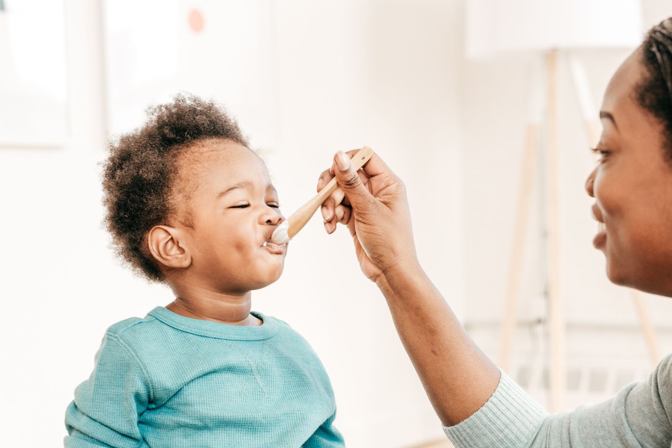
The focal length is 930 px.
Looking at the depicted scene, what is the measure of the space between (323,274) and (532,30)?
1053mm

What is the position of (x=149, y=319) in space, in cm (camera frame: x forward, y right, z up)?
(119, -24, -12)

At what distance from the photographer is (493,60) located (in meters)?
3.40

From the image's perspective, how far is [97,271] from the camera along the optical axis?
2.57 metres

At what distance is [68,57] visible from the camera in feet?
8.12

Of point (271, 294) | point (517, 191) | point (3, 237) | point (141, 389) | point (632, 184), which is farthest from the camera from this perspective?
point (517, 191)

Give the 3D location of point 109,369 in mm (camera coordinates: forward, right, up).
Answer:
(1137, -274, -177)

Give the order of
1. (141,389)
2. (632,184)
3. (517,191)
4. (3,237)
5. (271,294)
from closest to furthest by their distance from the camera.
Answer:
(632,184) < (141,389) < (3,237) < (271,294) < (517,191)

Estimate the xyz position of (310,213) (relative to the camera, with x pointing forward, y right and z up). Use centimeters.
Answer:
(119, -3, 1)

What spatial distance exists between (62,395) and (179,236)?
1.39 metres

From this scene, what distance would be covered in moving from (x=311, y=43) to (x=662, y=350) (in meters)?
1.64

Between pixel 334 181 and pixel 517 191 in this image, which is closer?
pixel 334 181

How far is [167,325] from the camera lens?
46.6 inches

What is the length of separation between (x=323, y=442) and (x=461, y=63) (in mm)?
2799

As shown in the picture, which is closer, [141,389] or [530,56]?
[141,389]

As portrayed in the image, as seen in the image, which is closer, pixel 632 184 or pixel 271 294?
pixel 632 184

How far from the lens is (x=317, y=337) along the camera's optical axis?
3.17 meters

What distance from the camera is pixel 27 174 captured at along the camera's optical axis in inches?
95.2

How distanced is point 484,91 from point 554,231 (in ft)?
3.10

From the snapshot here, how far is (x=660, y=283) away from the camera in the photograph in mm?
897

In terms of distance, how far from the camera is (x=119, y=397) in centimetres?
112

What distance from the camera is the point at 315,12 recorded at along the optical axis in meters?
3.20

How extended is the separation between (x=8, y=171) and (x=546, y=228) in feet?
6.59
